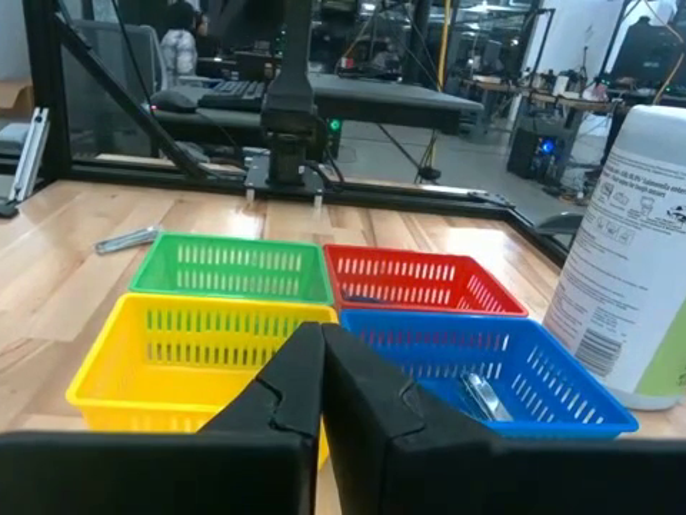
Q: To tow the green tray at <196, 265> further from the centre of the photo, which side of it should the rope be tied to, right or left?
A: left
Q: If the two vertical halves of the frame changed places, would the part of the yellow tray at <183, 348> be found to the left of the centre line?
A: no
